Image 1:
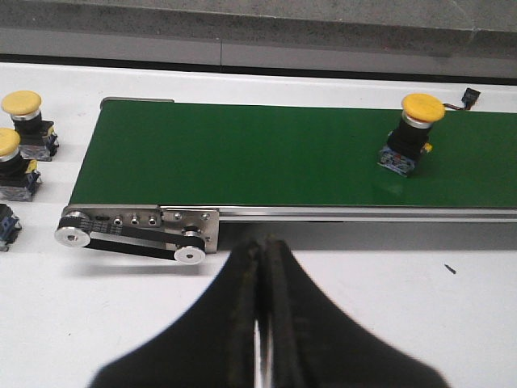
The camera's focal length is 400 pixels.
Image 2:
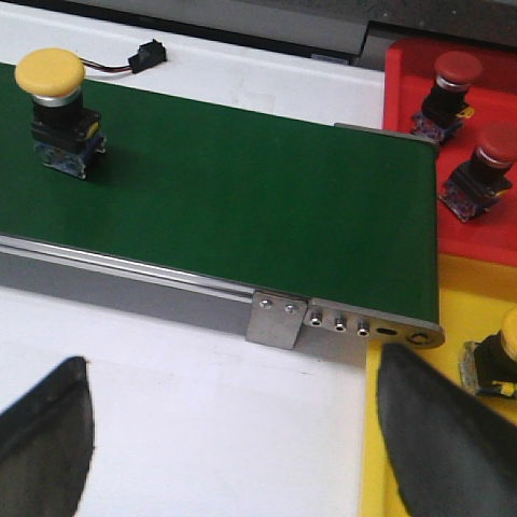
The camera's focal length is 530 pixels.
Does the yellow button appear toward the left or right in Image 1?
left
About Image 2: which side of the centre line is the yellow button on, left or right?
left
